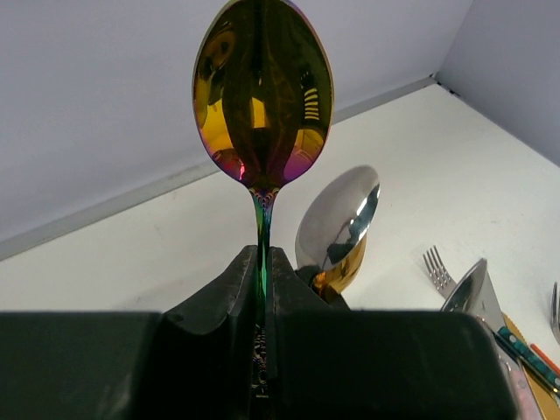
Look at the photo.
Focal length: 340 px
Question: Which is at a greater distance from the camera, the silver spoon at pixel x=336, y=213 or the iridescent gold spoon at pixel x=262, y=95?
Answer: The silver spoon.

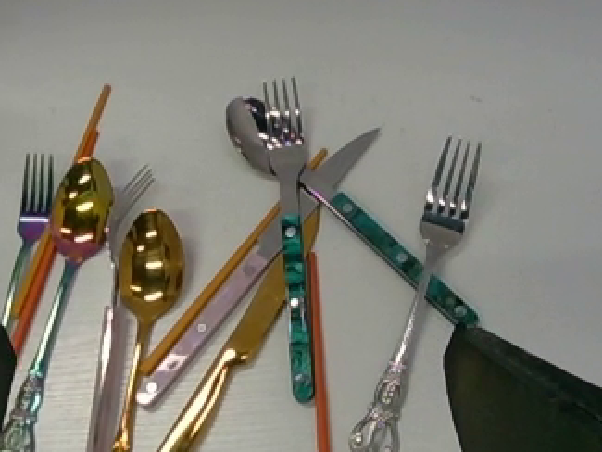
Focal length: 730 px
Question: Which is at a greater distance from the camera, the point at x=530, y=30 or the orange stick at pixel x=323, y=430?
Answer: The point at x=530, y=30.

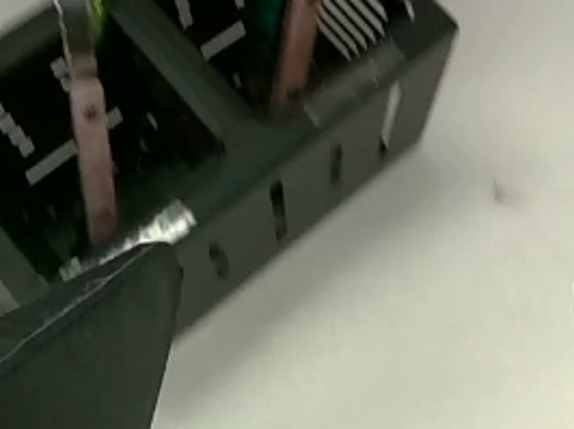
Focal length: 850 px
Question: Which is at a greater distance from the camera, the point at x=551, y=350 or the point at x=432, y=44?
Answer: The point at x=551, y=350.

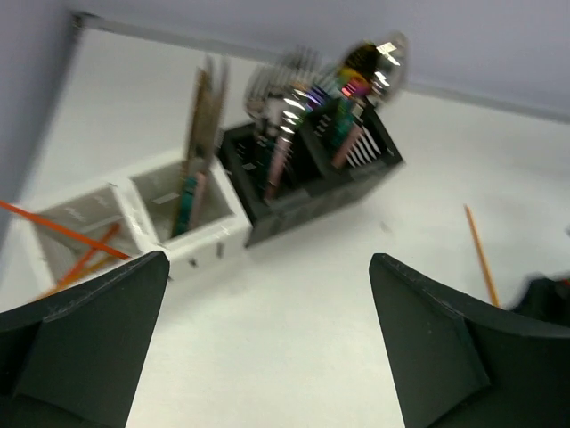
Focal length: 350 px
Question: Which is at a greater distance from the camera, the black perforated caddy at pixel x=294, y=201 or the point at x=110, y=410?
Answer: The black perforated caddy at pixel x=294, y=201.

